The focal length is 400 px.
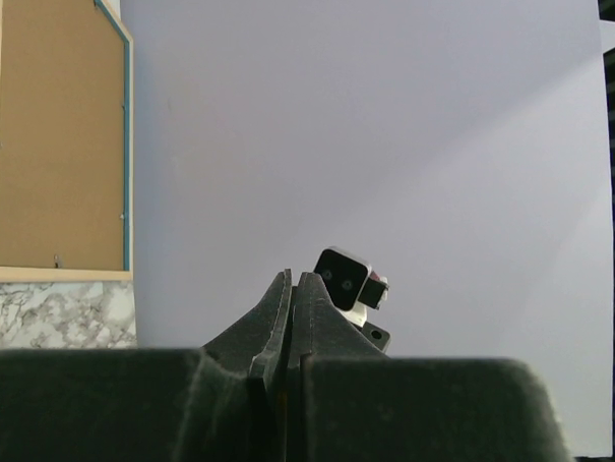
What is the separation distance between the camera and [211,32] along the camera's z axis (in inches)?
29.89

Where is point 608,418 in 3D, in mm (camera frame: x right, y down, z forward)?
(643, 400, 826)

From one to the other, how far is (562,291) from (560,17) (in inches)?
22.36

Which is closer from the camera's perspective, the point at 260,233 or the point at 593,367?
the point at 260,233

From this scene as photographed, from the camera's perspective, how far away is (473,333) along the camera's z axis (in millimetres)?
805

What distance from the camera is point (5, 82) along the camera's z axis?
40.1 cm

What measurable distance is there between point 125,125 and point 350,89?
42.0cm

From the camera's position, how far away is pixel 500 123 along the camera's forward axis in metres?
0.799

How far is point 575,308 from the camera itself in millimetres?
817

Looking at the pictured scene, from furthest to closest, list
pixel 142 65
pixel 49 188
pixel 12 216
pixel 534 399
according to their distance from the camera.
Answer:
pixel 142 65 > pixel 49 188 > pixel 12 216 > pixel 534 399

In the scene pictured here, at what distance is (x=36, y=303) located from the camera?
44.9 centimetres

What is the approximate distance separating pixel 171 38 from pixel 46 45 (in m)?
0.322

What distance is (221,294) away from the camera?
0.770m

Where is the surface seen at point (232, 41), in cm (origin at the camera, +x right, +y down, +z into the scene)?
(-14.4, -36.3, 76.2)

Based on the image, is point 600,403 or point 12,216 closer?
point 12,216

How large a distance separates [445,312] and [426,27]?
57.4cm

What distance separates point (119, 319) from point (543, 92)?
3.020 ft

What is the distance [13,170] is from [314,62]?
1.807 ft

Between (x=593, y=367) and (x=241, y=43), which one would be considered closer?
(x=241, y=43)

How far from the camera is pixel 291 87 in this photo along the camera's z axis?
77.1 cm

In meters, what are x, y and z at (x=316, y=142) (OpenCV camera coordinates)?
(0.018, -0.171, 0.776)

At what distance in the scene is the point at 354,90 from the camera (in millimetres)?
779

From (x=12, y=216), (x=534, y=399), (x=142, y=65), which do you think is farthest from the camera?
(x=142, y=65)
